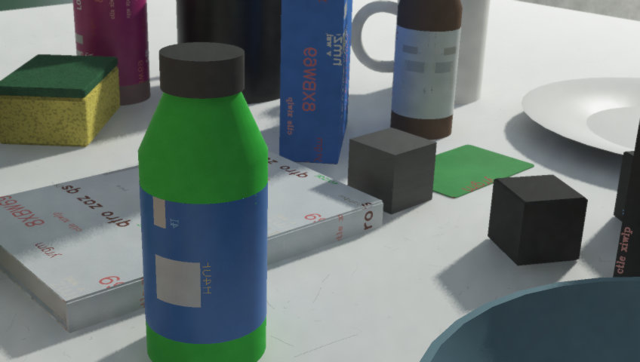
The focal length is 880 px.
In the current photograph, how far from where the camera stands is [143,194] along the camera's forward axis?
0.317 meters

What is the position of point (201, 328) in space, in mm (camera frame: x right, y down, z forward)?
(-43, 54, 324)

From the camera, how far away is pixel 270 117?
64.6 centimetres

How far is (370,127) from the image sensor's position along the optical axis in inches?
24.85

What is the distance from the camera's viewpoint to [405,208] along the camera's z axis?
0.491 metres

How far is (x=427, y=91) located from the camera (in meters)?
0.595

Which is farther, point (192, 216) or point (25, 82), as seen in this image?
point (25, 82)

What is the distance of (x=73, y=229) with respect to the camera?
1.372 feet

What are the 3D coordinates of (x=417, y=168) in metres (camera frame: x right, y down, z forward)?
(0.054, -0.007, 0.488)

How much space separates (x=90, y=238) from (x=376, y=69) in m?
0.362

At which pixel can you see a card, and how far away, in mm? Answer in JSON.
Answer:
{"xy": [472, 170], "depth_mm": 552}

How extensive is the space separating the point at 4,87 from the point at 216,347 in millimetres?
305

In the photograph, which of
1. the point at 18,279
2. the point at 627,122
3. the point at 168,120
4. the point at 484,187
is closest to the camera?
the point at 168,120

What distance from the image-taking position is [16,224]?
42.2cm

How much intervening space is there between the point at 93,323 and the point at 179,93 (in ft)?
0.389

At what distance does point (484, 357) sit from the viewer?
0.944 feet

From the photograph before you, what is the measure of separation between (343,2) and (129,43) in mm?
201

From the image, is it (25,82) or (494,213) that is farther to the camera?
(25,82)

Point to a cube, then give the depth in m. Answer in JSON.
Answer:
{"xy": [536, 219], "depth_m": 0.421}
